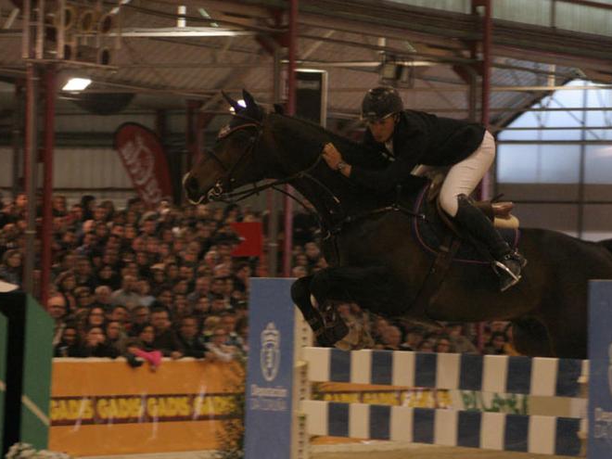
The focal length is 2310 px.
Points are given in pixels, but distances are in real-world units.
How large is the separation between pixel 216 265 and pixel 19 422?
40.1 feet

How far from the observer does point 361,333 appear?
1132cm

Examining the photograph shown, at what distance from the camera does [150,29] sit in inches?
1235

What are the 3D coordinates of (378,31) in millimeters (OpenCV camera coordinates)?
(821, -2226, 25994)

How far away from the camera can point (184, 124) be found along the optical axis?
4624 centimetres

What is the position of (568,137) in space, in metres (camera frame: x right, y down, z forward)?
(5.69, -1.99, 49.92)

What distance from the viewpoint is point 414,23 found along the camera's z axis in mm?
26552

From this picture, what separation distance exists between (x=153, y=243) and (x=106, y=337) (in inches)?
195

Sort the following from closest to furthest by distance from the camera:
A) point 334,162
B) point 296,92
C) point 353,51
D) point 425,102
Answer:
point 334,162
point 296,92
point 353,51
point 425,102

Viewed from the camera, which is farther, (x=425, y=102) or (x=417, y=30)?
(x=425, y=102)

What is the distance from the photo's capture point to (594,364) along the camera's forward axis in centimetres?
966

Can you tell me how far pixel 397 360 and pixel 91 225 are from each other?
11.4 m

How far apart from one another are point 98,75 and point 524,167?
17.6 meters

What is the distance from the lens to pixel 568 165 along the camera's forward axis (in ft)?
165

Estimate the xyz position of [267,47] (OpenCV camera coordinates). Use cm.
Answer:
(-40, -188, 2390)

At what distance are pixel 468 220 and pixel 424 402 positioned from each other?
9.89 meters

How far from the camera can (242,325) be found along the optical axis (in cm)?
1918

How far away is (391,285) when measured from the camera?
35.4ft

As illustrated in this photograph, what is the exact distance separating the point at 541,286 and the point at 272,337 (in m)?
1.45

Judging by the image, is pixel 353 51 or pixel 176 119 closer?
pixel 353 51

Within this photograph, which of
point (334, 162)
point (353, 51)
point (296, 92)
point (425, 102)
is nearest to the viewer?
point (334, 162)

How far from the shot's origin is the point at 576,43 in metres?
30.8

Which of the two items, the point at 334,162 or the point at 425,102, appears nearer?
the point at 334,162
